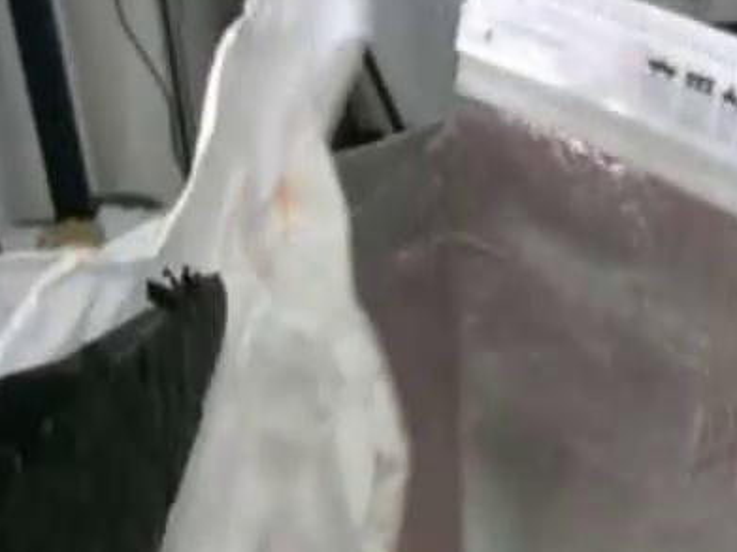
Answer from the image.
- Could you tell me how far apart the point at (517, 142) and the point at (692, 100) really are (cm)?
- Approximately 5.5 centimeters.
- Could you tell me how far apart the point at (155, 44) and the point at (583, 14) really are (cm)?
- Approximately 167.5 centimeters.
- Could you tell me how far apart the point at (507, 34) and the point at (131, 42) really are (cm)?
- Approximately 164.9 centimeters.
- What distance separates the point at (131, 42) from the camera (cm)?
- Approximately 180.1 centimeters.
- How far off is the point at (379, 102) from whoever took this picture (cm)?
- Approximately 298.2 centimeters.
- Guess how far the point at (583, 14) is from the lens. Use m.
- Approximately 0.228 meters.
